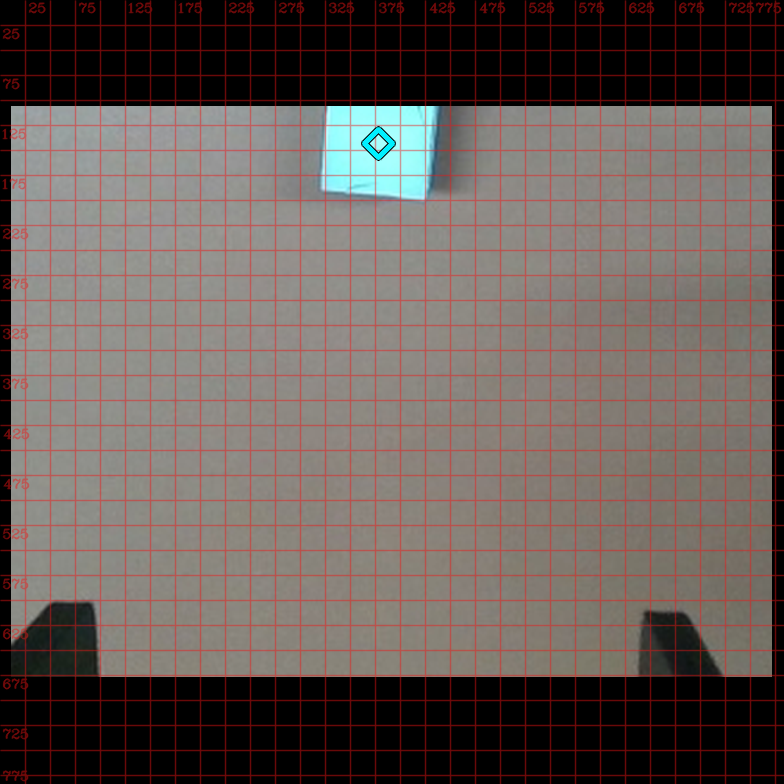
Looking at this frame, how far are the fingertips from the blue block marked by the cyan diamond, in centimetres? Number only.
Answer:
40
